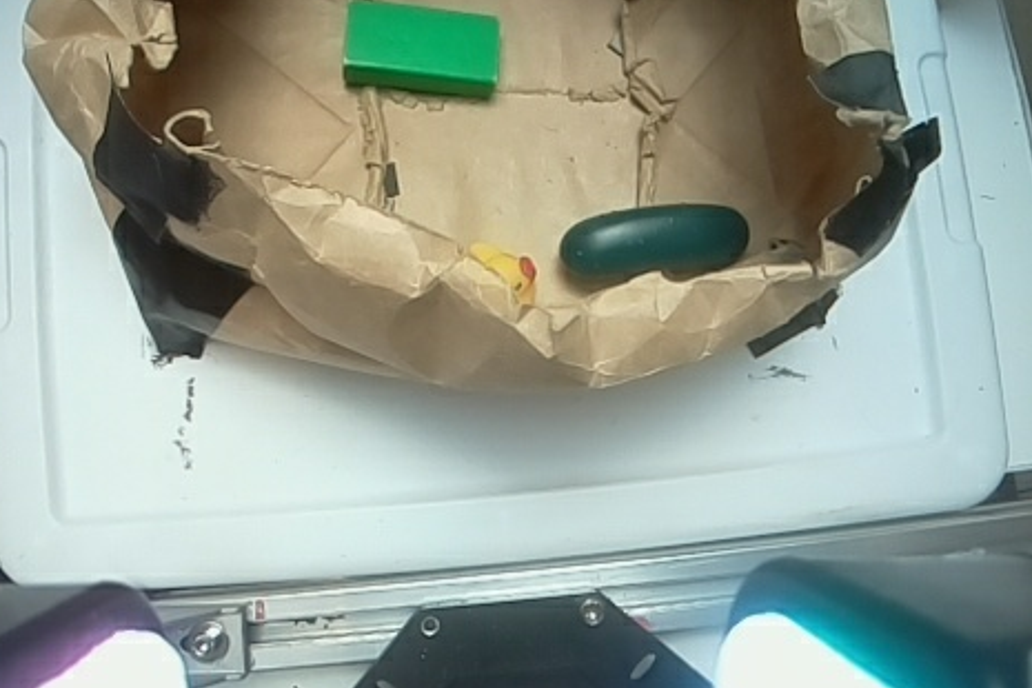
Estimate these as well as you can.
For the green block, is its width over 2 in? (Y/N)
N
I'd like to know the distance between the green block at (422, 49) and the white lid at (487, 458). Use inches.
6.7 in
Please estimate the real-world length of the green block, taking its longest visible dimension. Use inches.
2.5 in
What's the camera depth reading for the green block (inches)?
11.7 in
